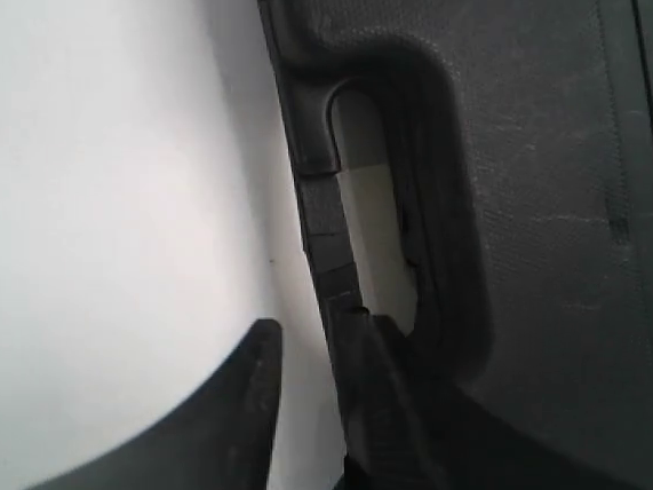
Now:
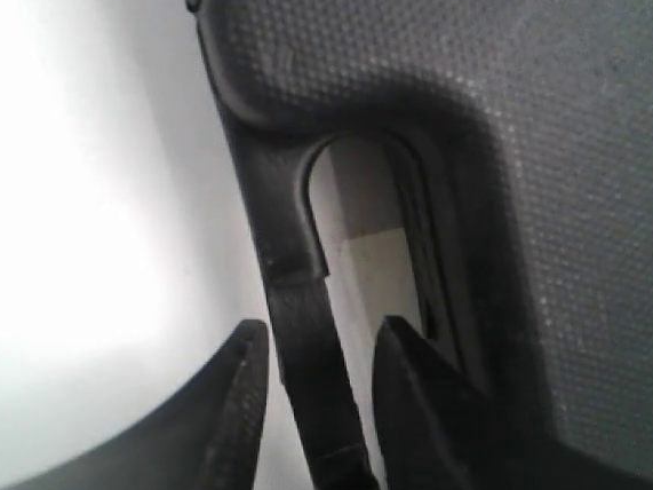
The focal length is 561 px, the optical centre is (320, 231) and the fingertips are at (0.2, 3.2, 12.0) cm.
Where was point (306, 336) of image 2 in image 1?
[323, 214]
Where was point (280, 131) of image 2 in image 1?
[319, 69]
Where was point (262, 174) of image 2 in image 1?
[302, 102]
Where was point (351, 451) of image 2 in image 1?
[350, 295]
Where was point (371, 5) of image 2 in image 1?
out of view
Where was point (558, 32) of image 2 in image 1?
[487, 16]
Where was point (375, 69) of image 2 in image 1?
[379, 32]
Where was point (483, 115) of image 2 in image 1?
[441, 64]
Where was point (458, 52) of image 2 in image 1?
[427, 24]
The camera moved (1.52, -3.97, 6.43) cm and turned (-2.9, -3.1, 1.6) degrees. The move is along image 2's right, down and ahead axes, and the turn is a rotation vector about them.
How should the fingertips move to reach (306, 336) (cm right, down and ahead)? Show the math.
Match in image 1: (323, 214)
Lens distortion: small
Corrected for the turn = (323, 214) rotated by (2.9, 3.1, -1.6) degrees = (353, 185)
Disparity in y = 185 − 336 = -151 px
Pixels from centre = 185 − 231 = -46 px
Depth = (focal length × move down − pixels from centre × move ahead) ÷ disparity = (561 × (-3.97) − (-46) × 6.43) ÷ (-151) = (-2227.17 − (-295.78)) ÷ (-151) = -1931.39 ÷ (-151) = 12.8 cm
Right of the camera = (x − centre x) × depth ÷ focal length = (306 − 320) × 12.8 ÷ 561 = -0.3 cm
Down from the camera = (y − centre y) × depth ÷ focal length = (336 − 231) × 12.8 ÷ 561 = 2.4 cm
Offset = (right, down, depth) − fingertips = (-0.3, 2.4, 12.8) − (0.2, 3.2, 12.0) = (-0.5, -0.8, 0.8) cm
Is that point where the fingertips would close? maybe
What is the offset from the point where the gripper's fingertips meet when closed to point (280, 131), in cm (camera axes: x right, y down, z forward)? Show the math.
Match in image 1: (319, 69)
Lens distortion: small
Corrected for the turn = (319, 69) rotated by (2.9, 3.1, -1.6) degrees = (345, 37)
Disparity in y = 37 − 131 = -94 px
Pixels from centre = 37 − 231 = -194 px
Depth = (focal length × move down − pixels from centre × move ahead) ÷ disparity = (561 × (-3.97) − (-194) × 6.43) ÷ (-94) = (-2227.17 − (-1247.42)) ÷ (-94) = -979.75 ÷ (-94) = 10.4 cm
Right of the camera = (x − centre x) × depth ÷ focal length = (280 − 320) × 10.4 ÷ 561 = -0.7 cm
Down from the camera = (y − centre y) × depth ÷ focal length = (131 − 231) × 10.4 ÷ 561 = -1.9 cm
Offset = (right, down, depth) − fingertips = (-0.7, -1.9, 10.4) − (0.2, 3.2, 12.0) = (-0.9, -5.1, -1.6) cm
Is that point where the fingertips would close? no
